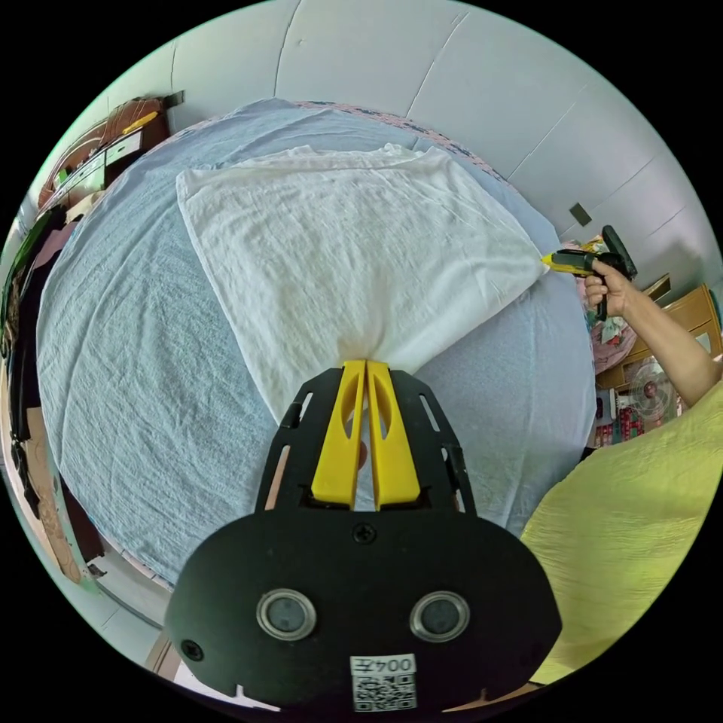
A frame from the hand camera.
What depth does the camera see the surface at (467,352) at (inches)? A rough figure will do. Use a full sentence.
In camera coordinates, the surface at (467,352) has a depth of 11 in.
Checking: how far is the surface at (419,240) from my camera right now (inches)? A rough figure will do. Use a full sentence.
From the lens, the surface at (419,240) is about 12 in away.
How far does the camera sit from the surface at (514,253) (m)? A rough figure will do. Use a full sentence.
The surface at (514,253) has a depth from the camera of 0.39 m.
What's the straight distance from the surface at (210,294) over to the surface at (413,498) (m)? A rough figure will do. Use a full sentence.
The surface at (210,294) and the surface at (413,498) are 0.29 m apart.
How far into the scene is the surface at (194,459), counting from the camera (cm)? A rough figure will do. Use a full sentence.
The camera sees the surface at (194,459) at a depth of 17 cm.
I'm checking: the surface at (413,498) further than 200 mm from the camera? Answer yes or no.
no
